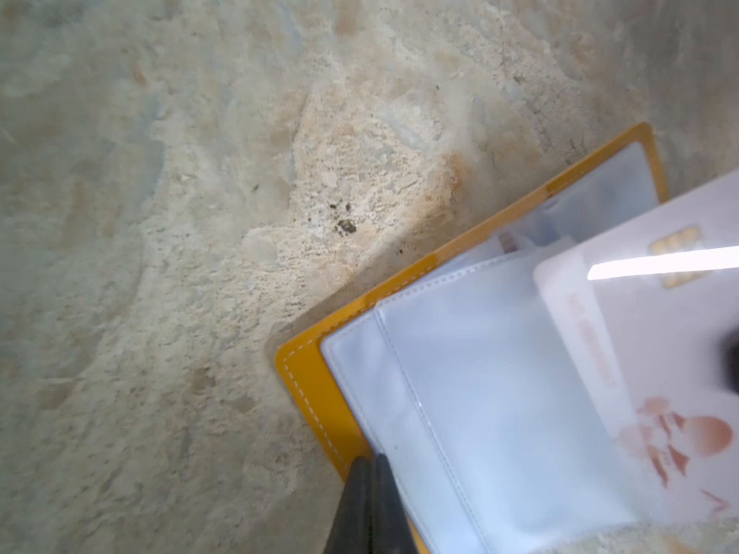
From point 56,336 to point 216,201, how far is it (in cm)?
5.2

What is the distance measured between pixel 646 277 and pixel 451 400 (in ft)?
0.189

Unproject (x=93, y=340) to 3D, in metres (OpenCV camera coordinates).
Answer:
(-0.074, 0.016, 0.082)

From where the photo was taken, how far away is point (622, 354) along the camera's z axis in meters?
0.077

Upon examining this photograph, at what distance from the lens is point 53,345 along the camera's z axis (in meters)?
0.080

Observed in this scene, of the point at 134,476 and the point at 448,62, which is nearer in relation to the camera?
the point at 134,476

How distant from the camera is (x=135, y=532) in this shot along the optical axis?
3.18 inches

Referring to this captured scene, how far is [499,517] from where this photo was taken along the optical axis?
0.314ft

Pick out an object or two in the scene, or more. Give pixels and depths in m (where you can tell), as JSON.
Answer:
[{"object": "holder", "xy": [311, 383], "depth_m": 0.093}, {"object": "clear sleeve", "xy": [493, 383]}]

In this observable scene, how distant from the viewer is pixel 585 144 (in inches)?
5.21

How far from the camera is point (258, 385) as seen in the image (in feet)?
0.301

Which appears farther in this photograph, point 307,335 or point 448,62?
point 448,62

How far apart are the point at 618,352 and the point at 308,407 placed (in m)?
0.085

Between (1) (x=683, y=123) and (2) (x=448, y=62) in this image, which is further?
(1) (x=683, y=123)

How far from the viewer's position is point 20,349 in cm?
7.8

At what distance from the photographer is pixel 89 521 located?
0.078 meters

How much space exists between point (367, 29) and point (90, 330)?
4.77 inches

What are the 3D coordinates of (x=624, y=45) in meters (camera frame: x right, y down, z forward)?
(0.112, -0.095, 0.142)
